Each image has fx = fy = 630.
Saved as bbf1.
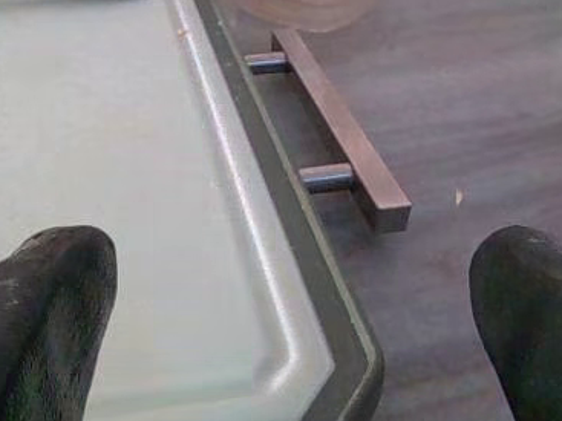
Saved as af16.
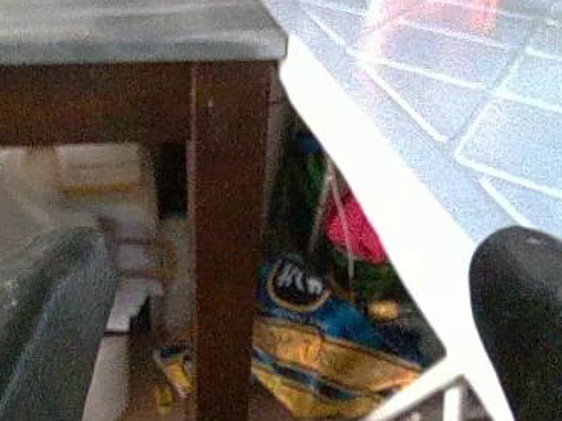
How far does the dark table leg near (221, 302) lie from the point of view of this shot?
Around 61.2 cm.
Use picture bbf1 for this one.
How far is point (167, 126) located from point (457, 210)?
10.3 cm or so.
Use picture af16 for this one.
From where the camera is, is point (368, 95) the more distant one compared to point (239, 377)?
No
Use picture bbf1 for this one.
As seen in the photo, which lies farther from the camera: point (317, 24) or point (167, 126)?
Point (317, 24) is the more distant one.
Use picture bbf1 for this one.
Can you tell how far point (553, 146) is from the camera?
About 25.6 cm from the camera.
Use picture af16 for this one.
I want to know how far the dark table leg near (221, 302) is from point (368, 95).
I get 30.8 cm.
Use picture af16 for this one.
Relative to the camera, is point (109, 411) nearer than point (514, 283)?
No
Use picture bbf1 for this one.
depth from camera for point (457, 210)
Approximately 21.7 cm.
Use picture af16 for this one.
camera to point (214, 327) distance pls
I'd say 63.0 cm.
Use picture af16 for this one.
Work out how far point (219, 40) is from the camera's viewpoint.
Roughly 45.3 cm from the viewpoint.
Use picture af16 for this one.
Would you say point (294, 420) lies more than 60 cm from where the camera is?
Yes
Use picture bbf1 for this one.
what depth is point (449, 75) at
I'd say 30.0 cm.
